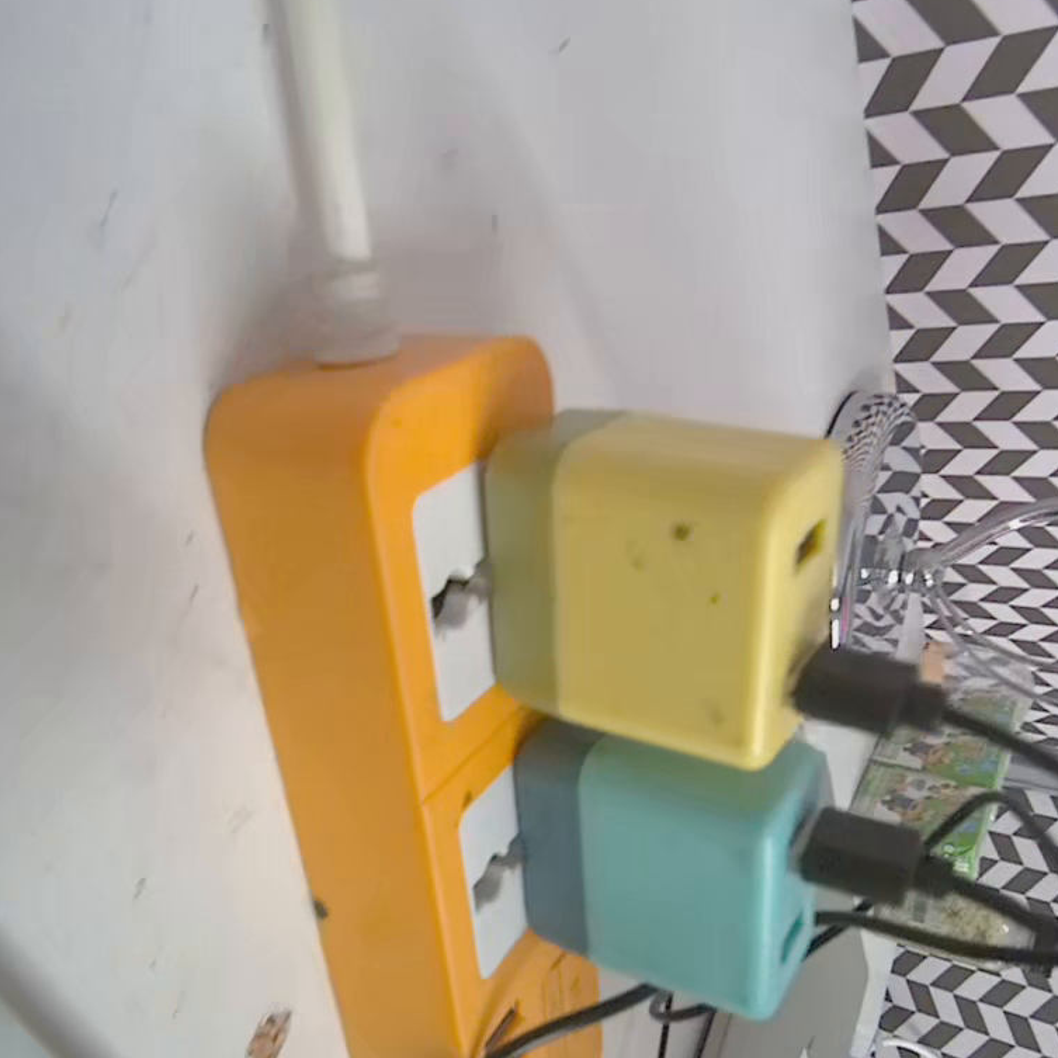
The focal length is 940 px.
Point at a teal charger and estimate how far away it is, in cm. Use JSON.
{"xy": [666, 887], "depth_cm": 15.8}
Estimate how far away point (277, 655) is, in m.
0.15
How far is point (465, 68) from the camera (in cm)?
18.0
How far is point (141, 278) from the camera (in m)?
0.13
